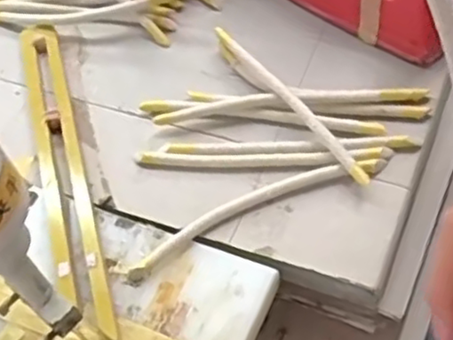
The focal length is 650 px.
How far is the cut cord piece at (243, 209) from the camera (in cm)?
44.8
